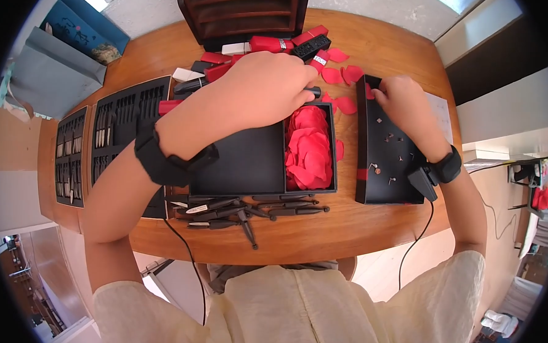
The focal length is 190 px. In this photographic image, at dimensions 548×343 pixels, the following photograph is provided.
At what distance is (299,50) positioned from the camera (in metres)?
0.262

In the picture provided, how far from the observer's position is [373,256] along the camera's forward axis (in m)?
0.967

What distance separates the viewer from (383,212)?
279 mm

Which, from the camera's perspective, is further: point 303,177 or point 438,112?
point 438,112

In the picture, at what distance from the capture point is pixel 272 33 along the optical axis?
260 millimetres

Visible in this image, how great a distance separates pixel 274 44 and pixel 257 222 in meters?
0.279

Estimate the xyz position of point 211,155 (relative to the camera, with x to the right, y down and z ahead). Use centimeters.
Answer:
(-6.7, -1.7, 19.4)

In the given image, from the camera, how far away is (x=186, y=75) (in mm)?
265

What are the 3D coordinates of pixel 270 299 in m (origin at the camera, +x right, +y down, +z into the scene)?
(-0.006, 0.197, 0.243)

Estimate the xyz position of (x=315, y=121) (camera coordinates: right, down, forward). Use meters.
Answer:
(0.058, -0.069, 0.250)

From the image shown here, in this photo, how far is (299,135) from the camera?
0.244 metres

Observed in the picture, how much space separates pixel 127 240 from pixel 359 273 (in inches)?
48.43

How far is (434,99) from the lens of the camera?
0.266m

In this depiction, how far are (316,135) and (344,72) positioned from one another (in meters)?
0.146

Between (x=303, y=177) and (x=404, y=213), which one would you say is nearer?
(x=303, y=177)

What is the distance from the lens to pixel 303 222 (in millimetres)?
278

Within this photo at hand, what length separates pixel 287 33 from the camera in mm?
261

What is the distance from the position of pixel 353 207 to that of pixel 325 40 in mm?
284

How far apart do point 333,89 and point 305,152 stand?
12.9 centimetres

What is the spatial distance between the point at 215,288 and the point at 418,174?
0.495 meters
